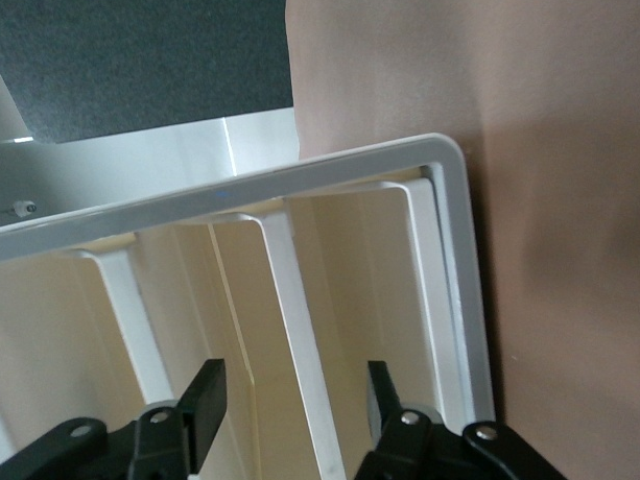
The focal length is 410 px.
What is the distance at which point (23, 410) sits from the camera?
17.4 centimetres

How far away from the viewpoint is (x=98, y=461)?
103 millimetres

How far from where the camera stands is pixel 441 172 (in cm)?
17.5

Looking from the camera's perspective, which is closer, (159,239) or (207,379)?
(207,379)

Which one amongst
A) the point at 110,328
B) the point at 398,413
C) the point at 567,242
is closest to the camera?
the point at 398,413

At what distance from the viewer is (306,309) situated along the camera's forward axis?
0.595 ft

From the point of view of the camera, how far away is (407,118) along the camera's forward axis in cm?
24.2

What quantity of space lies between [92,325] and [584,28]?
0.882 feet

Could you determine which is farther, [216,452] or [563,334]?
[216,452]

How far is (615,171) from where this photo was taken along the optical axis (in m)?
0.116

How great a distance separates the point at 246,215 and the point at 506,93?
11.2 centimetres

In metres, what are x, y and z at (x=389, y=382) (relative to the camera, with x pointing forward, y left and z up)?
(0.140, -0.024, -0.050)

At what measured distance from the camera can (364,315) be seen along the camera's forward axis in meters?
0.228

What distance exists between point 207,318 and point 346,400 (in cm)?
10.1

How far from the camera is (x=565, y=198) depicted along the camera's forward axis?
136mm

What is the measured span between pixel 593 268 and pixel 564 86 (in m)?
0.060

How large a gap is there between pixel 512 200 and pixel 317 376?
0.374 feet

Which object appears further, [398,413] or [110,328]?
[110,328]

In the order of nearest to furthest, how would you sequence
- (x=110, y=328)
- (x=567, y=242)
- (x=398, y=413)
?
(x=398, y=413) < (x=567, y=242) < (x=110, y=328)

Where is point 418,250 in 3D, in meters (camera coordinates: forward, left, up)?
(0.188, -0.045, -0.005)

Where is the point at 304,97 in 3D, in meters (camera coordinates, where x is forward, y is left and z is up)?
(0.514, 0.020, 0.181)

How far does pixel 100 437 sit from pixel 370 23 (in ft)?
0.889

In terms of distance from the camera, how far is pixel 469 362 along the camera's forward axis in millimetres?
193
